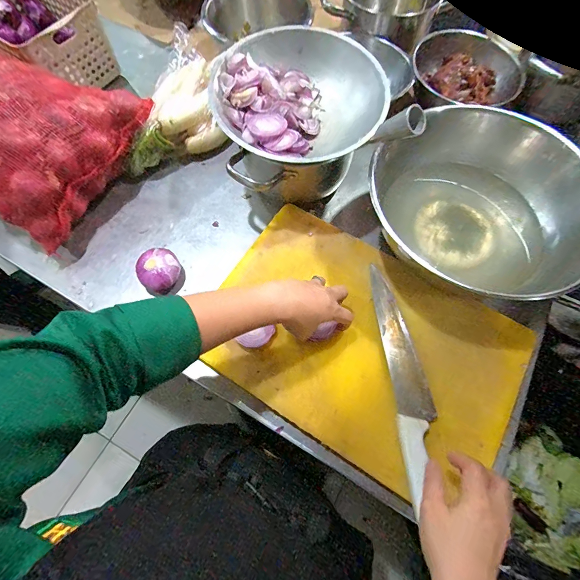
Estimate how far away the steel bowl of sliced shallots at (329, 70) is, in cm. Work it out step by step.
Opposite edges: (210, 108), (421, 108)
True size ≈ 33.4 cm
Size in pixels = 421 - 210 = 211 px
Focal length ≈ 330 px
Distance from the camera = focal length × true size / size in pixels = 330 × 33.4 / 211 = 52.2 cm
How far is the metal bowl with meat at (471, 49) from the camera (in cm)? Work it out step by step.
Opposite edges: (413, 68), (525, 68)
True size ≈ 22.9 cm
Size in pixels = 525 - 413 = 112 px
Distance from the camera = focal length × true size / size in pixels = 330 × 22.9 / 112 = 67.5 cm
